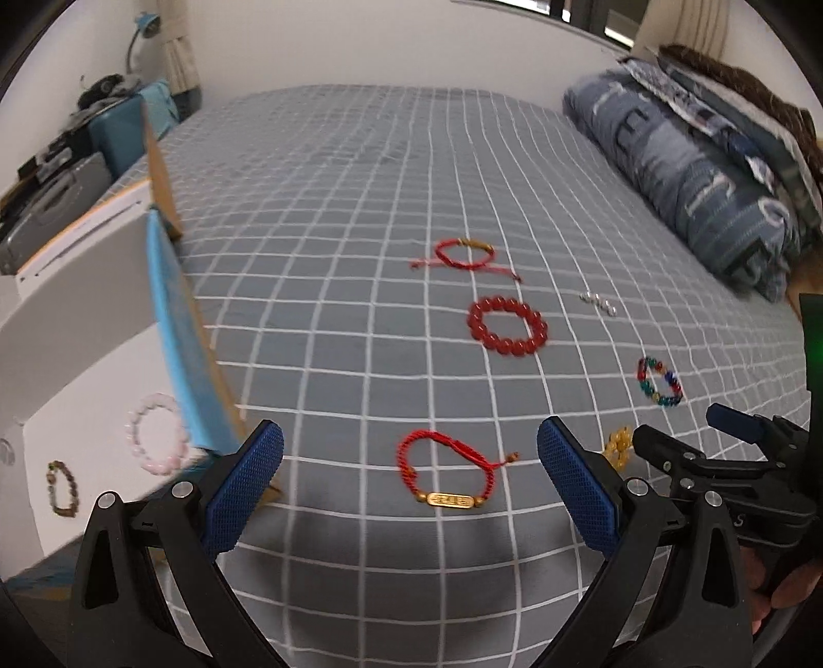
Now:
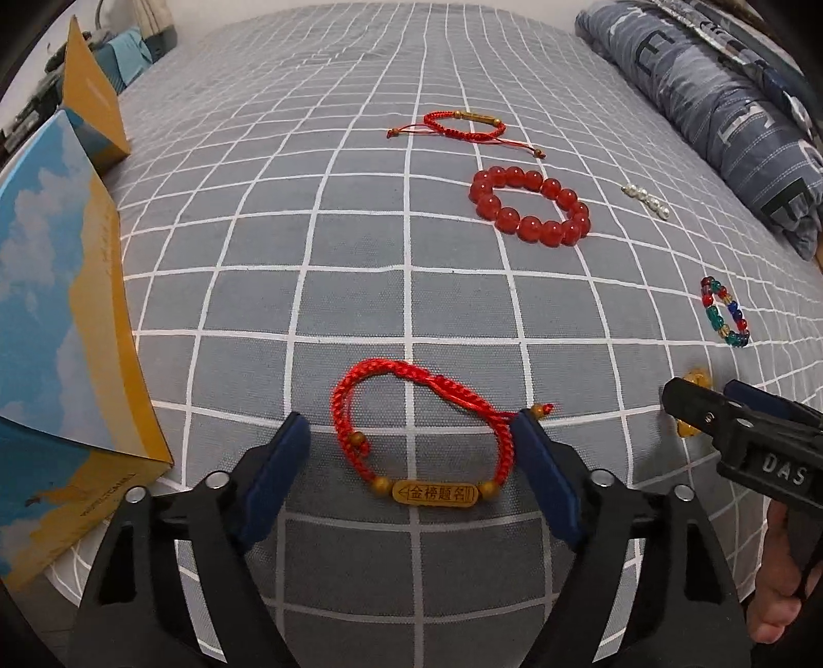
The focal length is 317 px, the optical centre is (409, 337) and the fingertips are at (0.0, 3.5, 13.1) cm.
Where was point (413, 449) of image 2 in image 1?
[438, 477]
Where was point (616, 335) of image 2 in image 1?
[558, 411]
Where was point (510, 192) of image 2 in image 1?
[494, 316]
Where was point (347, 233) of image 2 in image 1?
[392, 351]
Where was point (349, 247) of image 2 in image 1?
[393, 362]
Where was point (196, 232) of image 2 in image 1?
[281, 338]
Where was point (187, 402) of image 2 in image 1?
[294, 454]
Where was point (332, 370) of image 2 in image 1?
[390, 436]
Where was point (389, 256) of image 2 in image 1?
[419, 368]
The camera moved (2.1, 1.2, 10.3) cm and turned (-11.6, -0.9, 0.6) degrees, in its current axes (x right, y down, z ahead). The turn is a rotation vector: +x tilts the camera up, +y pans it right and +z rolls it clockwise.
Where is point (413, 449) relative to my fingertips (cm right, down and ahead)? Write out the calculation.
In image 1: (438, 477)
Lens distortion: too large to triangulate
Depth by eye ~ 10.9 cm
Right of the camera ~ 0.2 cm
Down from the camera ~ 4.0 cm
Offset = (right, down, depth) - fingertips = (0.2, 4.0, 10.9) - (0.0, 3.5, 13.1) = (0.2, 0.5, -2.2) cm
Would closing now pinch that exact spot? yes
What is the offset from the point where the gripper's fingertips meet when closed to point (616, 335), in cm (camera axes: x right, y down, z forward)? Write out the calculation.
In image 1: (558, 411)
Lens distortion: too large to triangulate
Depth by eye ~ 13.5 cm
Right of the camera ~ 10.4 cm
Down from the camera ~ -0.1 cm
Offset = (right, down, depth) - fingertips = (10.4, -0.1, 13.5) - (0.0, 3.5, 13.1) = (10.4, -3.6, 0.4) cm
Would closing now pinch that exact spot? no
